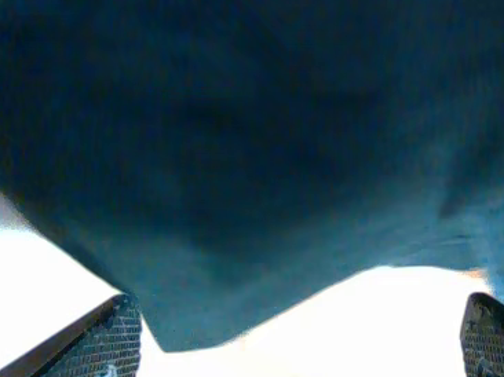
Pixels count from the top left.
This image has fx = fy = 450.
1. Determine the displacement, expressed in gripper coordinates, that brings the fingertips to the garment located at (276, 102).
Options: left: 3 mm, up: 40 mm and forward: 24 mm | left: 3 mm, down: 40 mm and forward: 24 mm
left: 3 mm, up: 40 mm and forward: 24 mm
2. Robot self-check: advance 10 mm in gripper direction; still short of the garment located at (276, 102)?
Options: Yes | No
Yes
